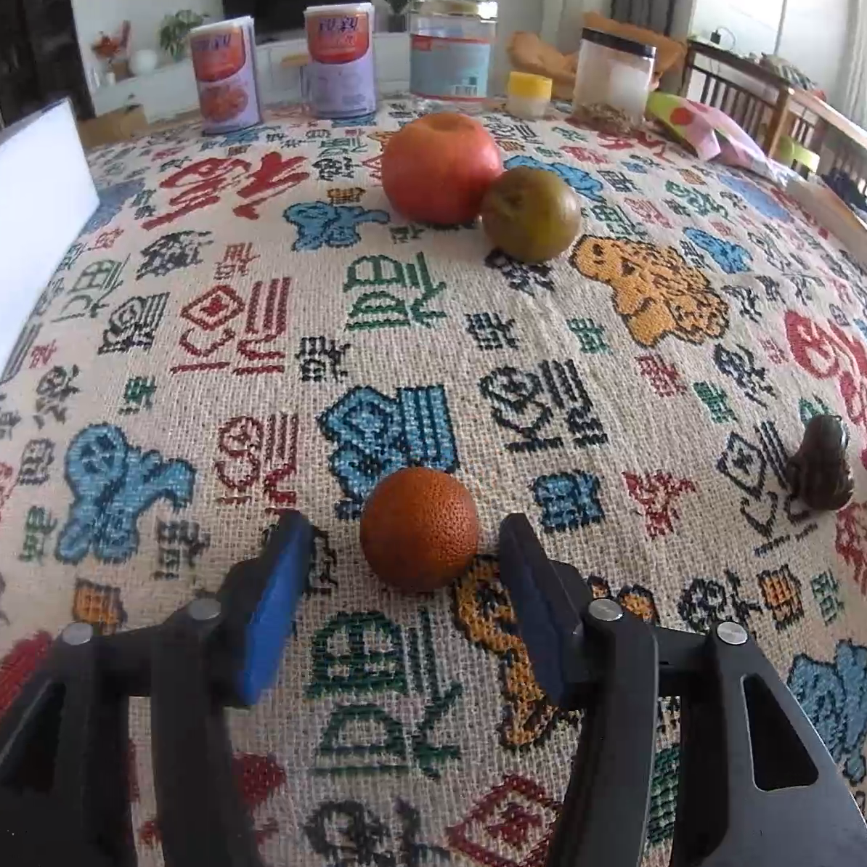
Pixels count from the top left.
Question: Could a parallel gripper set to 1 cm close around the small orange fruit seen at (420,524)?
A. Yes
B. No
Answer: B

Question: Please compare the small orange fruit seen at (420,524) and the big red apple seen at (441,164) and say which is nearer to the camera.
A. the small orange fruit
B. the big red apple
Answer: A

